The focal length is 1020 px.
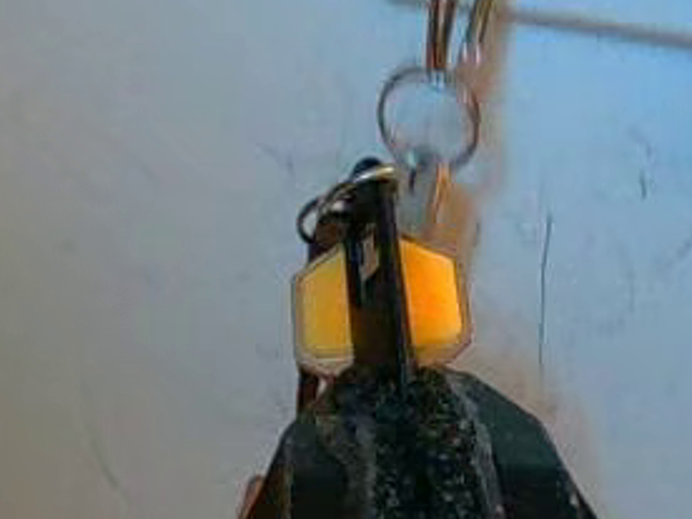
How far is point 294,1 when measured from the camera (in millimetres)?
185

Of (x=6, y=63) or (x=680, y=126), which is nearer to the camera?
(x=680, y=126)

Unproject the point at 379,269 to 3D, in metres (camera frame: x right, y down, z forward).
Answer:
(0.003, 0.001, 0.105)

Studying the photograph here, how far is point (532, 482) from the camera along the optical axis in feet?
0.27

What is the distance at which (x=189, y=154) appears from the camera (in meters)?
0.20

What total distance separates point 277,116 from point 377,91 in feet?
0.07

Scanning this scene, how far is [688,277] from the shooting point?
0.483ft

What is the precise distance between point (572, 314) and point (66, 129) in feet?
0.39

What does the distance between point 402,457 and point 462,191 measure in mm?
86

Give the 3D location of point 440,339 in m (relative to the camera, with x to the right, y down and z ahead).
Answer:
(0.010, 0.008, 0.106)

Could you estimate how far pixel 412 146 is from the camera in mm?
170

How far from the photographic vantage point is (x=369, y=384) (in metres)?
0.10

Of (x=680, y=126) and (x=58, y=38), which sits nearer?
(x=680, y=126)

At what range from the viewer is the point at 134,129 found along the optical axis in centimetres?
20.7

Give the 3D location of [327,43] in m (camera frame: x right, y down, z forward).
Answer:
(-0.004, -0.038, 0.181)

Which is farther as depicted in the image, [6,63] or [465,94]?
[6,63]

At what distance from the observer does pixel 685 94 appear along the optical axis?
0.484 feet

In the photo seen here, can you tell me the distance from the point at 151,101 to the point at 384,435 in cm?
13.3

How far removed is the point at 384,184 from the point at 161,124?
10.3cm

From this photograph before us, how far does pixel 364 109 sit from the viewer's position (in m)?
0.18

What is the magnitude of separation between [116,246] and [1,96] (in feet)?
0.17
